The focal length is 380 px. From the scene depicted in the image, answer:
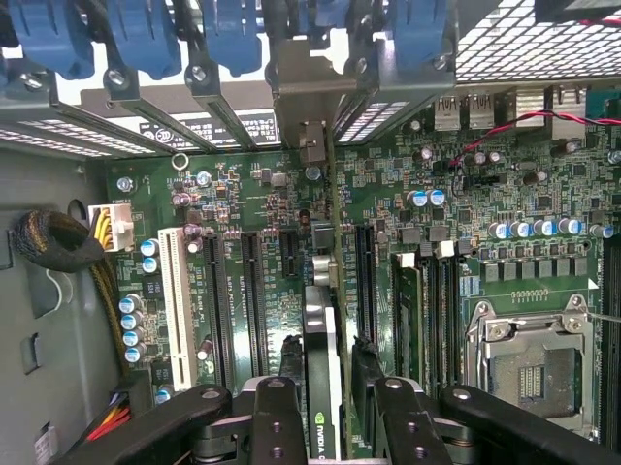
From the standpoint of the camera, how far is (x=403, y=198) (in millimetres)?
210

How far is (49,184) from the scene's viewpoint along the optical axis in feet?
0.544

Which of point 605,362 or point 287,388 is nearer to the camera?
point 287,388

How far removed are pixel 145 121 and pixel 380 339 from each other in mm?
162

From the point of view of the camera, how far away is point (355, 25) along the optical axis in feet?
0.302

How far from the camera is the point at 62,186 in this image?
0.575 feet

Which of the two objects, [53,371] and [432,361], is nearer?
[53,371]

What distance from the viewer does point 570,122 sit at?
180 mm

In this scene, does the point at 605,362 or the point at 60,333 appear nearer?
the point at 60,333

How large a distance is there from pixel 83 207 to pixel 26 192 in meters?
0.040

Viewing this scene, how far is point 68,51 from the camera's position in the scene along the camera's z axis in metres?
0.083

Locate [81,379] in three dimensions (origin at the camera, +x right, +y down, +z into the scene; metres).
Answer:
(-0.110, 0.068, 0.181)

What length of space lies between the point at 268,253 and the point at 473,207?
0.116 m

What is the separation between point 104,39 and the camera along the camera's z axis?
9.0cm

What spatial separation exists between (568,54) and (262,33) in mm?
121

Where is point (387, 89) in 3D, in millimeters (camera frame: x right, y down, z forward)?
(20, -38, 99)

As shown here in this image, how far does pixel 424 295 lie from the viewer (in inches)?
8.42

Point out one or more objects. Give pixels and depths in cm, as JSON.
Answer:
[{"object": "green motherboard", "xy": [244, 208], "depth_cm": 20.7}, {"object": "gpu", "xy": [322, 335], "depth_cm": 13.8}, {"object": "CPU socket", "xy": [528, 364], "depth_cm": 22.0}]
